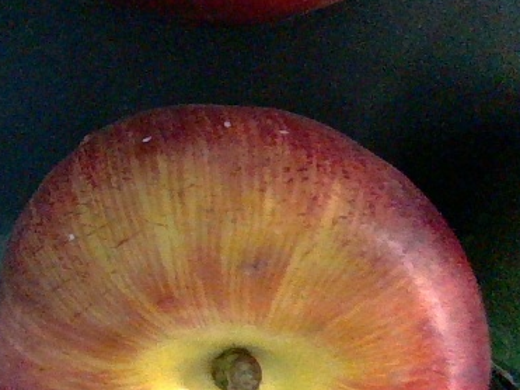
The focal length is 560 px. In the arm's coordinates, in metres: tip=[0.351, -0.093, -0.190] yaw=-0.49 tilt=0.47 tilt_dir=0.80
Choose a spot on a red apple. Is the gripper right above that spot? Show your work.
Red apple: at (234, 345)
Spot straight below the gripper: (229, 366)
Error right in the image: about -0.007 m
Error up in the image: about 0.012 m
Image right, in the arm's axes = (cos(yaw), sin(yaw)) = (cos(-0.49), sin(-0.49)) = (0.882, -0.471)
Image up, in the arm's axes = (-sin(yaw), cos(yaw)) = (0.471, 0.882)
Move = error right * image right + error up * image up = -0.007 * (0.882, -0.471) + 0.012 * (0.471, 0.882) = (-0.001, 0.014) m
New position = tip + move = (0.351, -0.093) + (-0.001, 0.014) = (0.350, -0.079) m
Length of the move = sqrt((-0.001)^2 + 0.014^2) = 0.014 m
Lined up (within 0.02 m)? 0.014 < 0.02, so yes
